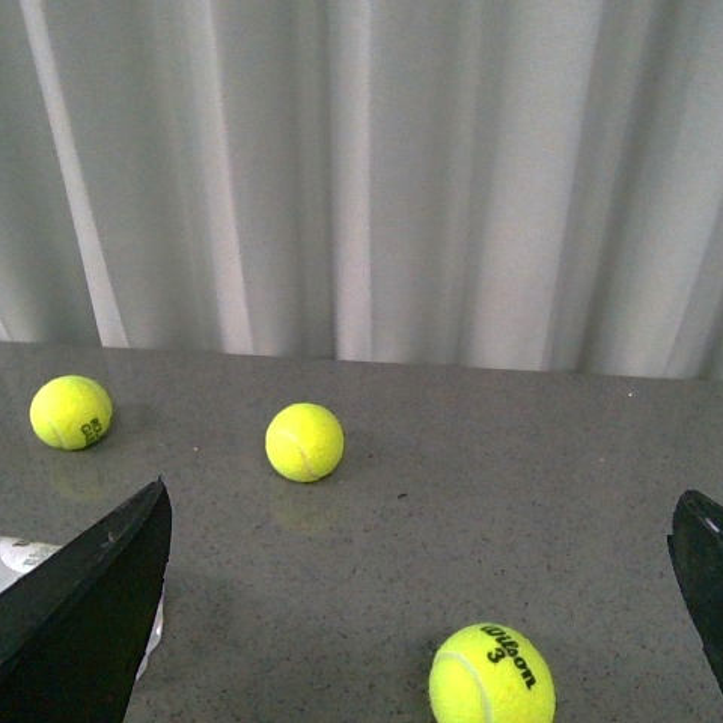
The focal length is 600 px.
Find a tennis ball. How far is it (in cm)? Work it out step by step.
Position in the image: (490, 677)
Endpoints: (431, 673), (549, 673)
Apparent size = 549 − 431 = 118 px
Real size ≈ 6.3 cm
Depth = focal length × real size / apparent size = 600 × 6.3 / 118 = 32.0 cm
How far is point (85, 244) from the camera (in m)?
0.671
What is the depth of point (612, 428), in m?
0.612
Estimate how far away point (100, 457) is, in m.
0.559
